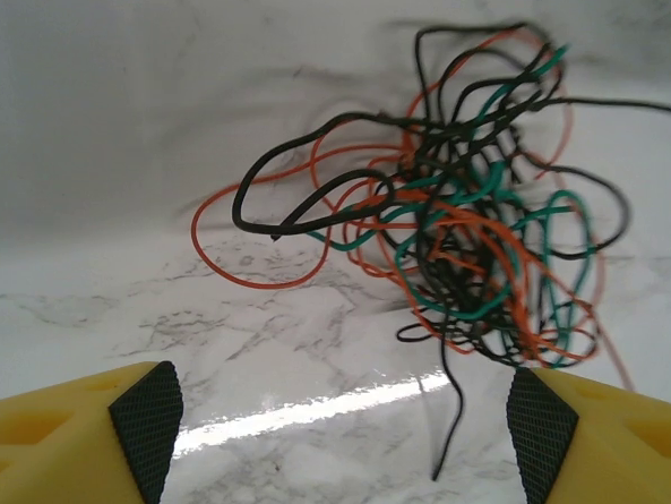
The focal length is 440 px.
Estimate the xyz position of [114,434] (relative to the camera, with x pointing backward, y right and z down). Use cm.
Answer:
(-7.2, -3.6, 3.0)

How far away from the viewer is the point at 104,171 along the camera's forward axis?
0.527ft

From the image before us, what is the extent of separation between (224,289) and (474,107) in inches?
5.57

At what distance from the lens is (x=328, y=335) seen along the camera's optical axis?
19.4 centimetres

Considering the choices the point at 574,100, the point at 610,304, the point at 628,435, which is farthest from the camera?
the point at 610,304

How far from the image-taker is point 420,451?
21.5cm

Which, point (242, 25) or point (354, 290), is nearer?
point (242, 25)

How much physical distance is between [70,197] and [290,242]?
0.270 feet

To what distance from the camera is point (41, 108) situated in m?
0.153

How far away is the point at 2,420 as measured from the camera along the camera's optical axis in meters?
0.069

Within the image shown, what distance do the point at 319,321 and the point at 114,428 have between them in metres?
0.124

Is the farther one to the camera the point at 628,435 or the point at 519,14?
the point at 519,14

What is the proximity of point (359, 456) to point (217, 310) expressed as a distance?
0.316 feet

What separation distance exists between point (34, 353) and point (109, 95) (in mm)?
97

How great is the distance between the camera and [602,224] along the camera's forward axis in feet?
0.788

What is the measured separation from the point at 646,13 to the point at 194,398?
301 millimetres

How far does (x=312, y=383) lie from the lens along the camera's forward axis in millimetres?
194

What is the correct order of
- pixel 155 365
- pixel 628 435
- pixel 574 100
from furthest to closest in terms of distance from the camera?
pixel 574 100 > pixel 155 365 > pixel 628 435

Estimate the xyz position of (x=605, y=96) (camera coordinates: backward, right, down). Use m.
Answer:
(-0.233, 0.145, -0.083)

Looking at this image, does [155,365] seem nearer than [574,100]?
Yes

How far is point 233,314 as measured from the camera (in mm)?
180

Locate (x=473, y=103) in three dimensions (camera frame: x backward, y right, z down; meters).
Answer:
(-0.207, 0.065, -0.070)

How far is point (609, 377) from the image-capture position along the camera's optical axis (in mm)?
252
